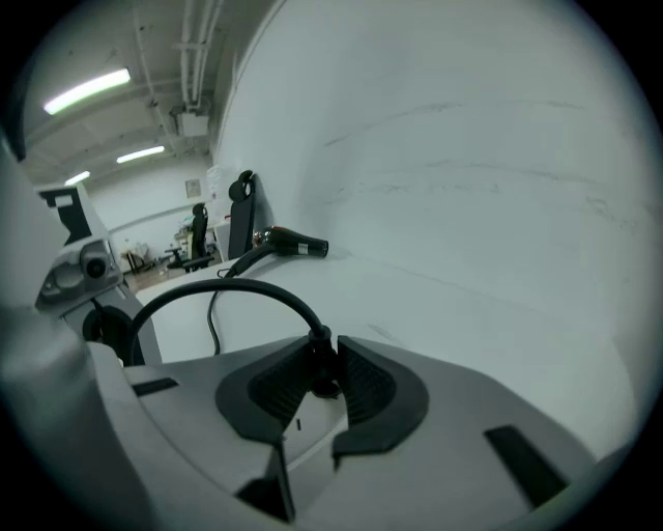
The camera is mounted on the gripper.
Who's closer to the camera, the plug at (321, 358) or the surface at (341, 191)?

The plug at (321, 358).

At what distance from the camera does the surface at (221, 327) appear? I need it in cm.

About 19cm.

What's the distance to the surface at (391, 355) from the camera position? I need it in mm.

About 71mm.

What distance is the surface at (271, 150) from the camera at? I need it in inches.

About 24in.

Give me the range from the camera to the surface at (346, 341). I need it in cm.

About 9cm.

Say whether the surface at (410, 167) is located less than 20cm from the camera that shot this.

No.

